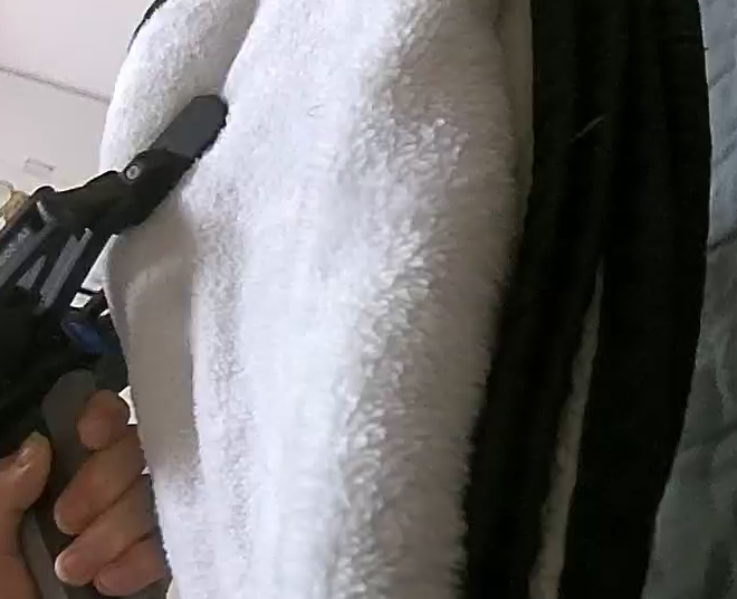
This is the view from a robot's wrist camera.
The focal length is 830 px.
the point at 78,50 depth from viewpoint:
2.65 metres.
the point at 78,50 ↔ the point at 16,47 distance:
0.25 metres.
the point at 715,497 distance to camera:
0.26 metres.
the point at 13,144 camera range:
2.45 metres.
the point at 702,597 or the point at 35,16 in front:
The point at 702,597.
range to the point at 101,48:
2.65 metres.
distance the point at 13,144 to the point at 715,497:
2.59 metres.
